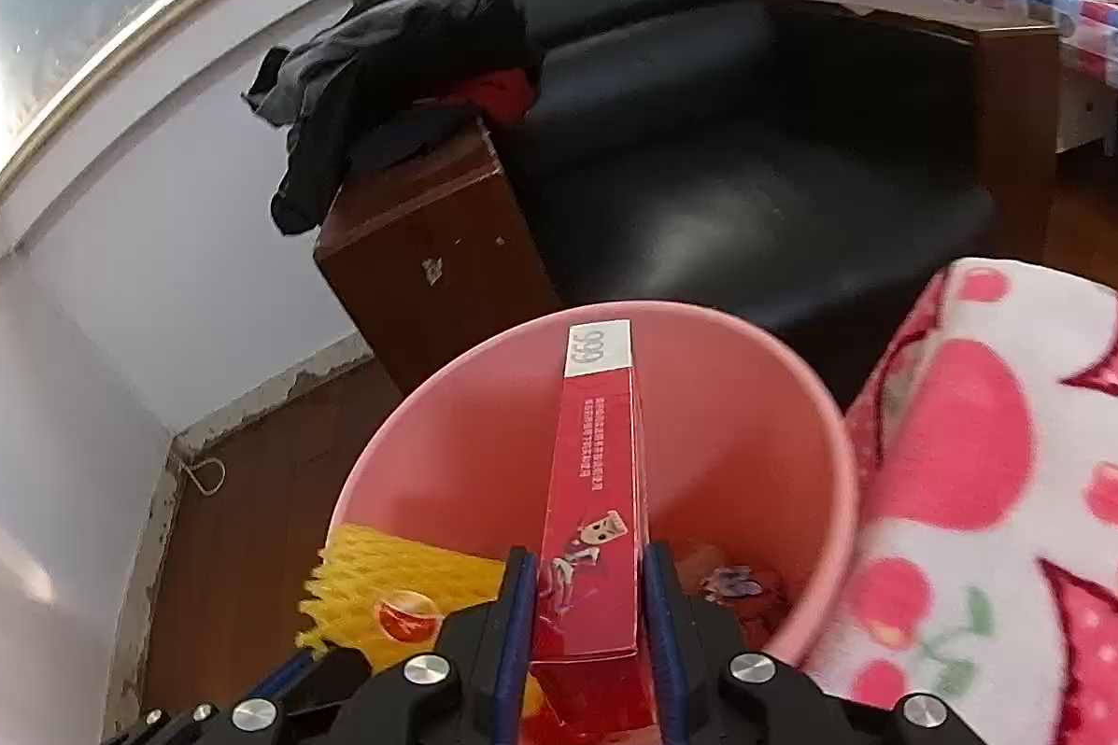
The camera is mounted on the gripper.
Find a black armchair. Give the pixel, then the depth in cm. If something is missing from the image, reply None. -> x=753, y=170, 70cm
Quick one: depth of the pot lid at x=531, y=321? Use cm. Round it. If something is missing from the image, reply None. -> None
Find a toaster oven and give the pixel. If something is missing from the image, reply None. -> None
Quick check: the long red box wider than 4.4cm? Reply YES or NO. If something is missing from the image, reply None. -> NO.
